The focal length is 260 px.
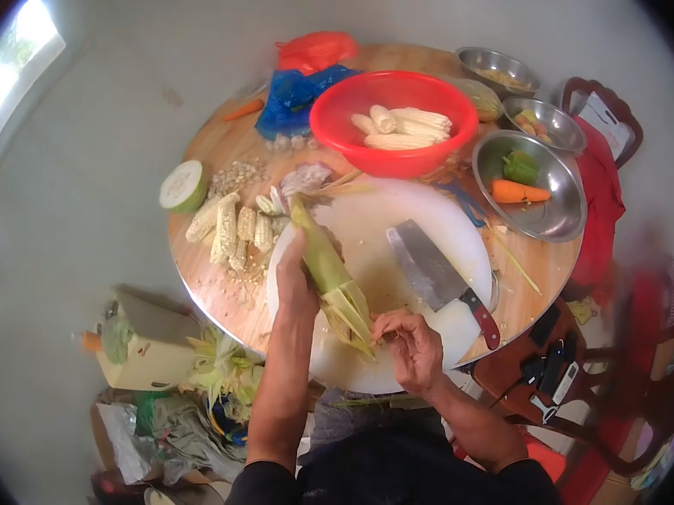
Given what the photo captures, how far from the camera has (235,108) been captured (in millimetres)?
812

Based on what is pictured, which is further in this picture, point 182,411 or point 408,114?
point 182,411

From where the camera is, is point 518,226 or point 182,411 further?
point 182,411

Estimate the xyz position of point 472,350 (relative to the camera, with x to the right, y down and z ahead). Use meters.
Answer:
(0.244, 0.173, 0.394)

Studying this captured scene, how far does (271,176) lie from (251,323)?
1.216ft

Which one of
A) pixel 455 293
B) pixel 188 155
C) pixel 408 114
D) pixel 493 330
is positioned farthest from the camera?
pixel 188 155

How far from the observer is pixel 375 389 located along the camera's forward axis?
0.373 meters

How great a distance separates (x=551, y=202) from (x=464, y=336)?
41.7 centimetres

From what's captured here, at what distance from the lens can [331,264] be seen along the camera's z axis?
0.364 m

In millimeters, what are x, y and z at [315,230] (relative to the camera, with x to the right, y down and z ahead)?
(-30, -32, 373)

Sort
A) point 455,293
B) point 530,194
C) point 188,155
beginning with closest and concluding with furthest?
point 455,293 < point 530,194 < point 188,155

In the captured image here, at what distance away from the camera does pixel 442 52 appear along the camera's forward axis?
2.387 feet

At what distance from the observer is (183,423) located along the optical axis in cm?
76.9

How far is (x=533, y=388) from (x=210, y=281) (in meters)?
0.986

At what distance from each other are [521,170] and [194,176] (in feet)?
2.655

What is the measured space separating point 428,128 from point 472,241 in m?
0.263

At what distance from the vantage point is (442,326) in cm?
39.4

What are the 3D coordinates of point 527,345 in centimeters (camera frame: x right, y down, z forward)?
(60.2, 28.8, 61.1)

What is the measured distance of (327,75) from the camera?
0.694m

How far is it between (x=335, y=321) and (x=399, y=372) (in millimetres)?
118

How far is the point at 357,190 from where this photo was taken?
54.7cm

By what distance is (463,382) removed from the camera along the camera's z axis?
94.9 centimetres

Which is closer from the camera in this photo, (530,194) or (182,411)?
(530,194)
